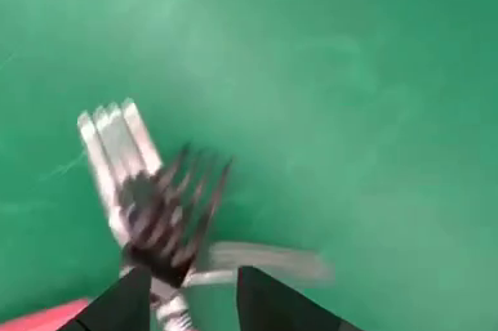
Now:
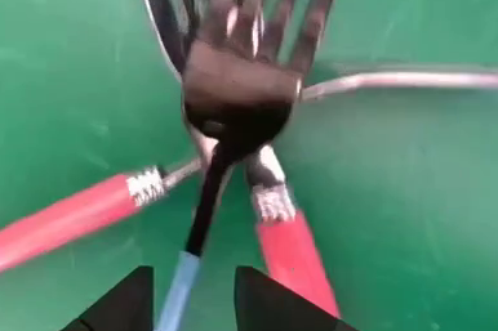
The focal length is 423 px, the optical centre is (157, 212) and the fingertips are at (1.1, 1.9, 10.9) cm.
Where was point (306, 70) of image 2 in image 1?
[198, 249]
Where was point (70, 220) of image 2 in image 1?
[52, 324]
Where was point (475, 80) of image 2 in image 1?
[296, 265]
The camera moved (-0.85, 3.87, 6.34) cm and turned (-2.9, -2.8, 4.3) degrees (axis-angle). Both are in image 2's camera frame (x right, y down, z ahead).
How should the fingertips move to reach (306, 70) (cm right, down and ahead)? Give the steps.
Same point in image 1: (198, 249)
Lens distortion: small
With the camera's turn undone = (198, 249) rotated by (2.9, 2.8, -4.3) degrees = (221, 224)
Disparity in y = 224 − 70 = 154 px
Pixels from centre = 224 − 212 = 12 px
Depth = (focal length × move down − pixels from centre × move ahead) / disparity = (423 × 3.87 − 12 × 6.34) / 154 = (1637.01 − 76.08) / 154 = 1560.93 / 154 = 10.1 cm
Right of the camera = (x − centre x) × depth / focal length = (306 − 157) × 10.1 / 423 = 3.6 cm
Down from the camera = (y − centre y) × depth / focal length = (70 − 212) × 10.1 / 423 = -3.4 cm
From the fingertips = (right, down, depth) − fingertips = (3.6, -3.4, 10.1) − (1.1, 1.9, 10.9) = (2.5, -5.3, -0.8) cm
Between the fingers? no
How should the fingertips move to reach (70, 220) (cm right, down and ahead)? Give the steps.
Same point in image 1: (52, 324)
Lens distortion: small
With the camera's turn undone = (52, 324) rotated by (2.9, 2.8, -4.3) degrees = (82, 307)
Disparity in y = 307 − 220 = 87 px
Pixels from centre = 307 − 212 = 95 px
Depth = (focal length × move down − pixels from centre × move ahead) / disparity = (423 × 3.87 − 95 × 6.34) / 87 = (1637.01 − 602.3) / 87 = 1034.71 / 87 = 11.9 cm
Right of the camera = (x − centre x) × depth / focal length = (70 − 157) × 11.9 / 423 = -2.4 cm
Down from the camera = (y − centre y) × depth / focal length = (220 − 212) × 11.9 / 423 = 0.2 cm
From the fingertips = (right, down, depth) − fingertips = (-2.4, 0.2, 11.9) − (1.1, 1.9, 10.9) = (-3.5, -1.7, 1.0) cm
Between the fingers? no
